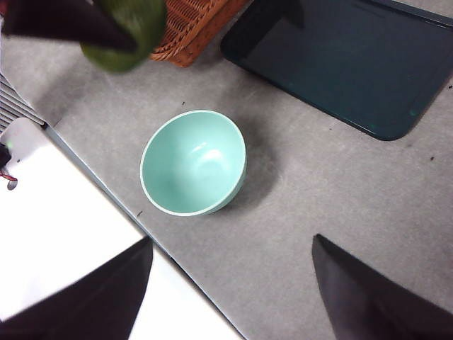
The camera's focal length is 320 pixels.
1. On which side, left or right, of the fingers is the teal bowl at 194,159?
left
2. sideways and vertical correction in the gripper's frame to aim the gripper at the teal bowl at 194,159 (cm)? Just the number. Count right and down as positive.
-4.7, 5.9
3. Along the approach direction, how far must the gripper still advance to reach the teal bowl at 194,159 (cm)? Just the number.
26.5
